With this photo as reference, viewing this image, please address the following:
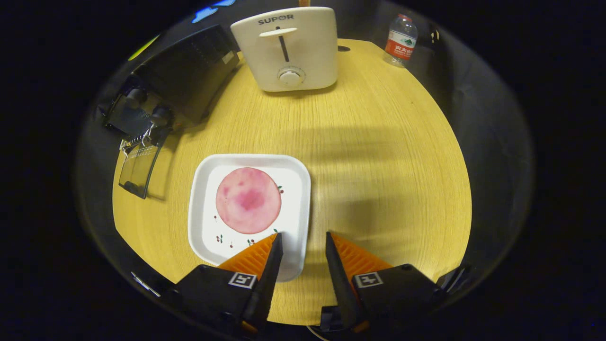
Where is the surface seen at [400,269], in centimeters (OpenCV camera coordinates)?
(5.8, 6.9, 6.1)

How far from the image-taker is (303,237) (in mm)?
124

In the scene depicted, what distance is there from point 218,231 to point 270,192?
8.4 cm

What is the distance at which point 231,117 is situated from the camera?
0.20 meters

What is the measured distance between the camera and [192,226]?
0.13 meters

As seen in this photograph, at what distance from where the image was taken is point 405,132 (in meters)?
0.16

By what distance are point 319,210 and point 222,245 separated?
0.12m

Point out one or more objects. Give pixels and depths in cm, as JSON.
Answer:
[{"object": "white cherry-sprigged plate", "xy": [293, 166], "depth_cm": 15.1}]

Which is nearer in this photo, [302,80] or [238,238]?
[238,238]

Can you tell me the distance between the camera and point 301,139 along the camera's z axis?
0.556 ft

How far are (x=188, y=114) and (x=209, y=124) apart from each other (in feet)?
0.15

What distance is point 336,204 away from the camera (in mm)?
140

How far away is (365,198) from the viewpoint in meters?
0.14

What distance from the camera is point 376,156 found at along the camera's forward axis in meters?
0.15

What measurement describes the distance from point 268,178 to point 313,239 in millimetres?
83

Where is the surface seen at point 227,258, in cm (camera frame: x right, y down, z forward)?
(-9.0, 11.1, 12.8)

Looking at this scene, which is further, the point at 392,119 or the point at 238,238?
the point at 392,119

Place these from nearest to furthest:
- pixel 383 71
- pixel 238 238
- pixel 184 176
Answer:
pixel 238 238 < pixel 184 176 < pixel 383 71
